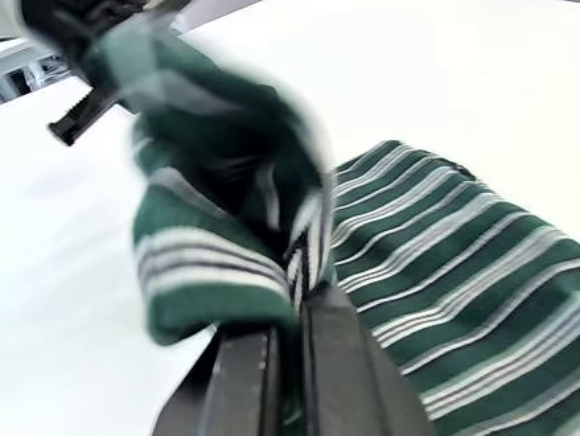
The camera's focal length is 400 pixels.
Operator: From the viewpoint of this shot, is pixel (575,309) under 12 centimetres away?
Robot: no
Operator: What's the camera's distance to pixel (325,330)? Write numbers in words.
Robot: seven centimetres
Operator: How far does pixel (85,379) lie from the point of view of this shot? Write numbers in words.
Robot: twenty-four centimetres
